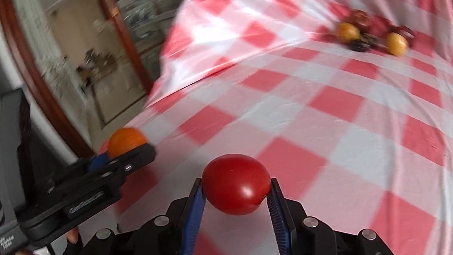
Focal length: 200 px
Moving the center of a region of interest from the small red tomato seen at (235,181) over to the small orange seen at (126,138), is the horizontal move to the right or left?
left
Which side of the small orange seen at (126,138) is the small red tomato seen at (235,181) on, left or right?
right
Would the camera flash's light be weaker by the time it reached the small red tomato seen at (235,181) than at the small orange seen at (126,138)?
no
